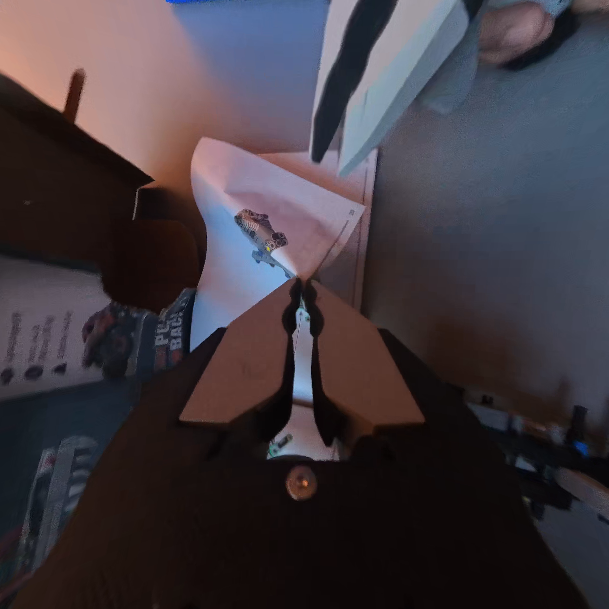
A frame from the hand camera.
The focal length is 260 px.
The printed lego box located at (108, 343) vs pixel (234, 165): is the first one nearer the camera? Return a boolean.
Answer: True
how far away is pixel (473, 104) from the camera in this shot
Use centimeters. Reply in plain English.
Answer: Pixel (473, 104) appears at a camera distance of 18.0 cm.
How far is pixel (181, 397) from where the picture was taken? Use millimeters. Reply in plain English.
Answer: Pixel (181, 397) has a depth from the camera of 70 mm.
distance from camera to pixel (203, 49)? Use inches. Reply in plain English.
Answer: In camera coordinates, pixel (203, 49) has a depth of 9.3 in.
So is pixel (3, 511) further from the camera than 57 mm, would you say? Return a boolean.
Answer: True
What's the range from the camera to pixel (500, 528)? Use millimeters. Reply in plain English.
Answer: Seen from the camera, pixel (500, 528) lies at a depth of 47 mm.
